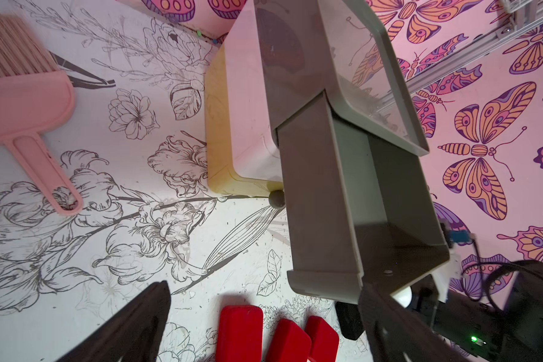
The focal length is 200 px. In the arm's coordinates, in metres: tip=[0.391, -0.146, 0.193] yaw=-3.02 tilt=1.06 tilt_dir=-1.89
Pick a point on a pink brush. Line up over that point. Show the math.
Pink brush: at (25, 95)
Going straight down, the gripper lands at: (165, 287)
Gap right in the picture ≈ -0.161 m
Gap up in the picture ≈ 0.158 m
Picture right, in the arm's axes = (cos(yaw), sin(yaw)) = (cos(-3.02), sin(-3.02)) = (-0.993, -0.121)
Picture up, in the arm's axes = (-sin(yaw), cos(yaw)) = (0.121, -0.993)
Move = gap right × picture right + gap up × picture up = -0.161 × (-0.993, -0.121) + 0.158 × (0.121, -0.993) = (0.179, -0.137) m
Target = tip + move = (0.391, -0.146) + (0.179, -0.137) = (0.570, -0.283) m
Length of the move = √(0.179² + (-0.137)²) = 0.225 m
Already lined up (within 0.02 m)? 0.225 ≥ 0.02, so no
